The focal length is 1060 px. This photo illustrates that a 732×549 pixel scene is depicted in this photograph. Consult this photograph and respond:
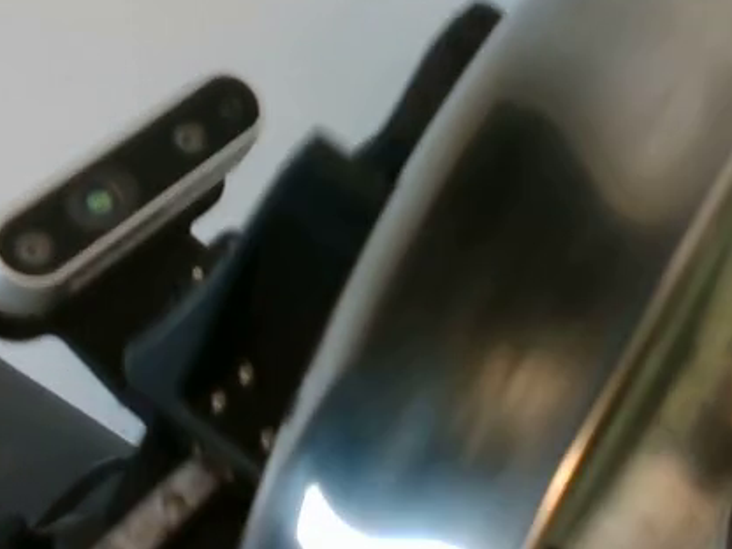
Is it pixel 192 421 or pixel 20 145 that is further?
pixel 20 145

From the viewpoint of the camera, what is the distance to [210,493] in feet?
0.702

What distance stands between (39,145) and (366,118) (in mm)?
248

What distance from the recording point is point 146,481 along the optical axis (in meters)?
0.215

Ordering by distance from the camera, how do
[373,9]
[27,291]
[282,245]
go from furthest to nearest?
1. [373,9]
2. [27,291]
3. [282,245]

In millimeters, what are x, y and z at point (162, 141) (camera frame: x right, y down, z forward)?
(-50, -32, 267)

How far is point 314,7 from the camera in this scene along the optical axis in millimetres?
806

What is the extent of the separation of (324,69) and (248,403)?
2.122 feet

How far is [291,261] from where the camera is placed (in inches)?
7.23

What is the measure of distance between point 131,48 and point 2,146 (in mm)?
125

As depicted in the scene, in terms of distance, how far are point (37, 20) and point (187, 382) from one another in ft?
2.216

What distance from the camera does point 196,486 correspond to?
21.3 centimetres

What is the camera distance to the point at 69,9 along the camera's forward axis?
2.626ft

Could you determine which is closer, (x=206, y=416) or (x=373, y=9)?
(x=206, y=416)

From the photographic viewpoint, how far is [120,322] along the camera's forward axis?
0.250 m

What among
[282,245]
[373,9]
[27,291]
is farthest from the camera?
[373,9]

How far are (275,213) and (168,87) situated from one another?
662mm

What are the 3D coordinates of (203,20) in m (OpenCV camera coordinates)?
(-0.119, -0.187, 0.806)

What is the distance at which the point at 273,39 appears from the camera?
0.813 metres

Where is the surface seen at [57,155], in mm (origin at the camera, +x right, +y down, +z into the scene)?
(-235, -90, 832)

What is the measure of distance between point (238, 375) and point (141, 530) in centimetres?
4.8

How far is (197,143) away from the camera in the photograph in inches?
10.62

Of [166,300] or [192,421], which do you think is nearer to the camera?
[192,421]
